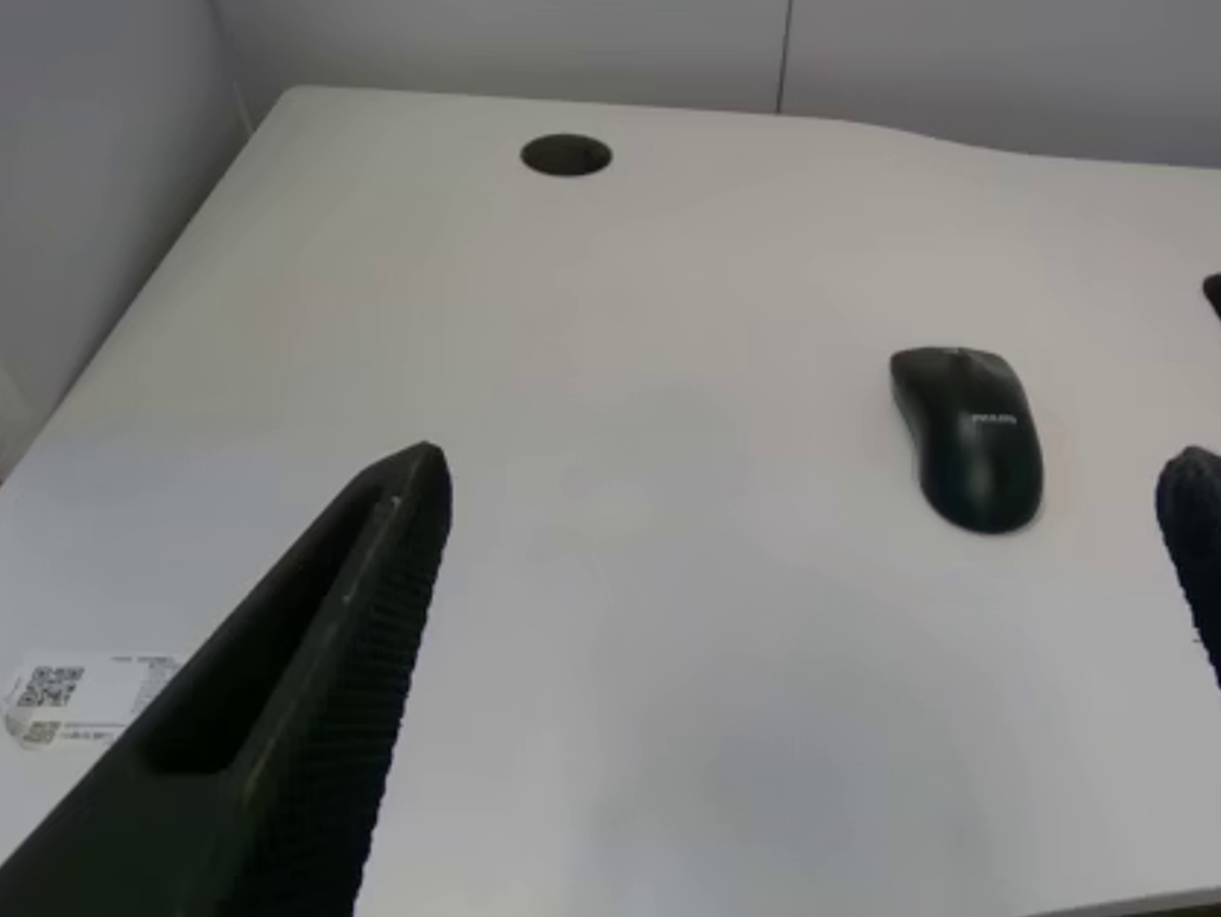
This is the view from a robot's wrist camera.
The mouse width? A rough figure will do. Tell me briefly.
Looks like 5 cm.

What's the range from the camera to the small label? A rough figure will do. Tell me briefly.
I'd say 32 cm.

